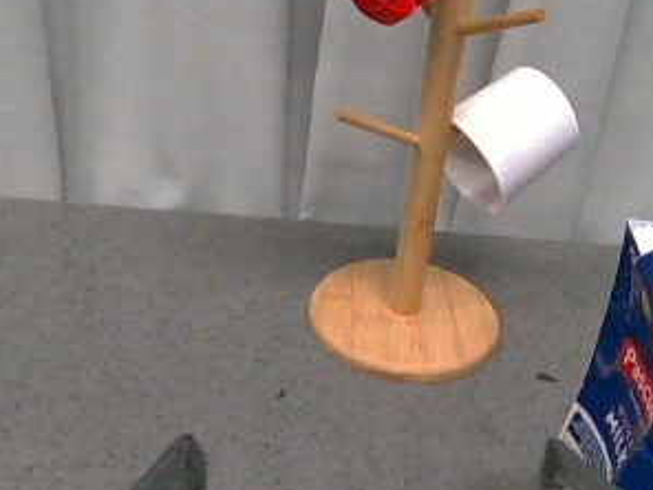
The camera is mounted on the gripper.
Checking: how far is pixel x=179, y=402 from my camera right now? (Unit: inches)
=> roughly 20.5 inches
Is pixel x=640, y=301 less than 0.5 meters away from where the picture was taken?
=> yes
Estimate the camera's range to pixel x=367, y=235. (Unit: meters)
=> roughly 0.720 meters
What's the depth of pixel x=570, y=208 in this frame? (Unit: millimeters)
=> roughly 729 millimeters
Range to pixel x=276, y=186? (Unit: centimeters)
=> roughly 71.9 centimeters
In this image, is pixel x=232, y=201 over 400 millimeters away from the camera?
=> yes
